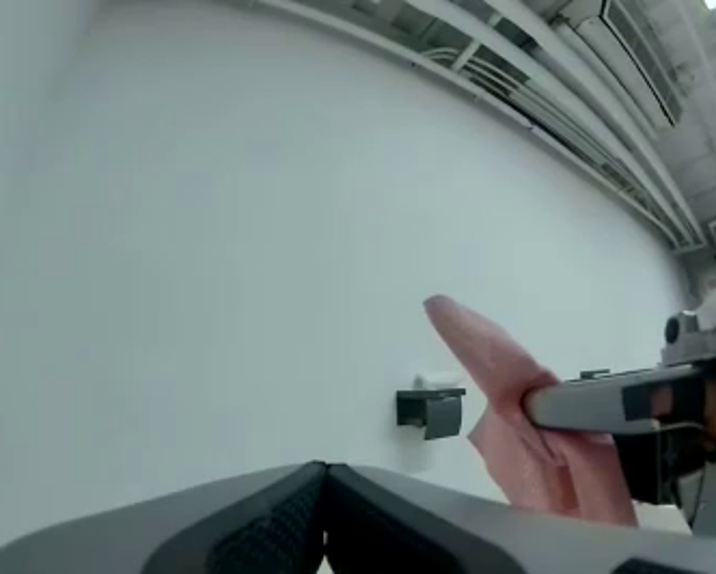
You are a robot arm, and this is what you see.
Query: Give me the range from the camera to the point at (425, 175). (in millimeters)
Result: 1208 millimeters
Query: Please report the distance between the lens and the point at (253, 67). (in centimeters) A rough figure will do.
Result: 97 centimeters
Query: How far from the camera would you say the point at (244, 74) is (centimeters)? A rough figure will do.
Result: 95 centimeters
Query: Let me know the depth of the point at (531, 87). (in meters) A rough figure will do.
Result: 1.57 meters
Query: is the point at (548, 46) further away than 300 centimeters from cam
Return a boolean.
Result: false
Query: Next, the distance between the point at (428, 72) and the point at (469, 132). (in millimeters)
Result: 372 millimeters
